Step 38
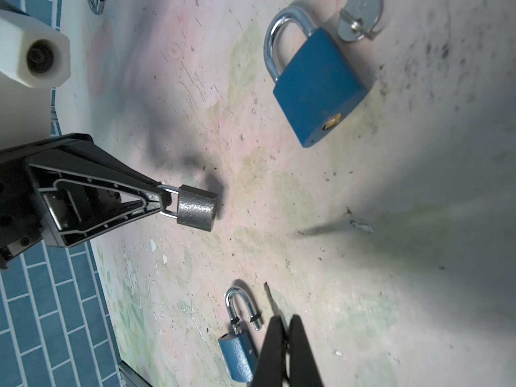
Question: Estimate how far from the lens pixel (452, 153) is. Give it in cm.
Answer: 7.8 centimeters

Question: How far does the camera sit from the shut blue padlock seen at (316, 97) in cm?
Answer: 10.1 centimeters

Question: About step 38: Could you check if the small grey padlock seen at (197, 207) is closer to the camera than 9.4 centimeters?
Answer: nope

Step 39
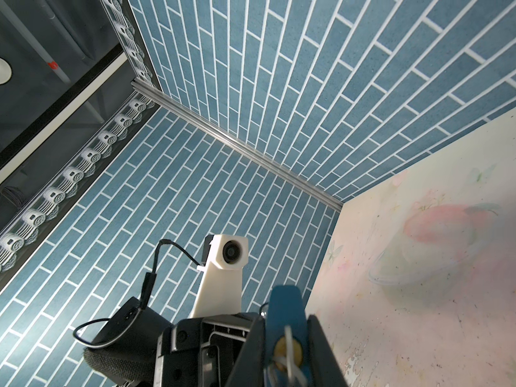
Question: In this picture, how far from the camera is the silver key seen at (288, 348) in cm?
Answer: 6.9 centimeters

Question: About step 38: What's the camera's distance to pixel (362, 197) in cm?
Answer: 10.5 centimeters

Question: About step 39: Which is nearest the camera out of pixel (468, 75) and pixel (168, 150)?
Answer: pixel (468, 75)

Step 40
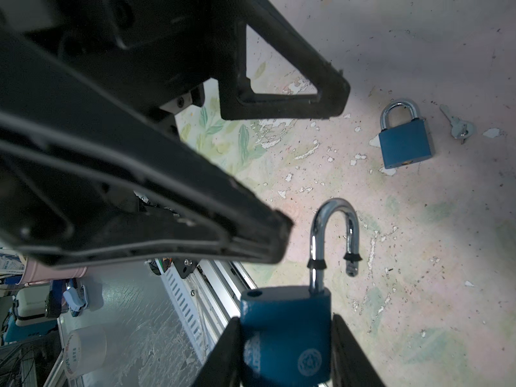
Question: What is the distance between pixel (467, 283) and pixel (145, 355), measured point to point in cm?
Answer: 54.0 centimeters

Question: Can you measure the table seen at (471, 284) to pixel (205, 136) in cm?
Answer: 44.1 centimeters

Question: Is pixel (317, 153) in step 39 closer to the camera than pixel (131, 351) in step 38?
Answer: nope

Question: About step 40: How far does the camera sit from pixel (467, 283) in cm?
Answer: 18.1 centimeters

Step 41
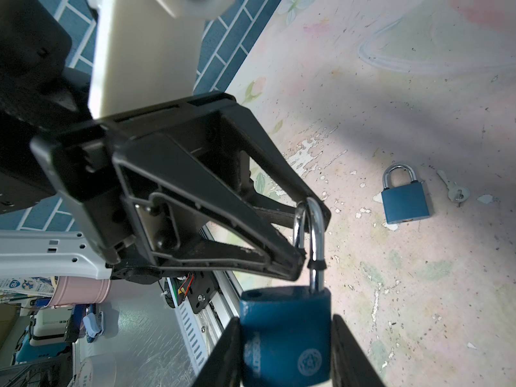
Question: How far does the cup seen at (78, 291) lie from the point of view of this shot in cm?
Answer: 61.3 centimeters

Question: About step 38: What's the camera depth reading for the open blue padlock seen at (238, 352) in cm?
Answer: 18.3 centimeters

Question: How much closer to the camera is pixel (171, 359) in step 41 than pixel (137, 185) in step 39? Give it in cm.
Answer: 39.4 centimeters

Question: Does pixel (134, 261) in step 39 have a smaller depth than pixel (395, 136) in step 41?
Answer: nope

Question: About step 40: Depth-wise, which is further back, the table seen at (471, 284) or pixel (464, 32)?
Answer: pixel (464, 32)

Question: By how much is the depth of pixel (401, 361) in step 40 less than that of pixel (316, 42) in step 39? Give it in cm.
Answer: 23.4 centimeters

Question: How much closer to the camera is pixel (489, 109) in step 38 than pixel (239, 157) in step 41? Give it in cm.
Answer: 5.1 centimeters

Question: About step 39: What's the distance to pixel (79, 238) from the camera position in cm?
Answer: 75.5 centimeters

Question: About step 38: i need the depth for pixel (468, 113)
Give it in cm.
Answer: 7.3 centimeters

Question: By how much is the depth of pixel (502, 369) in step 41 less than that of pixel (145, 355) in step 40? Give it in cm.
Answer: 28.3 centimeters

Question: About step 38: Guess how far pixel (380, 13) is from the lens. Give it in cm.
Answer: 8.9 centimeters

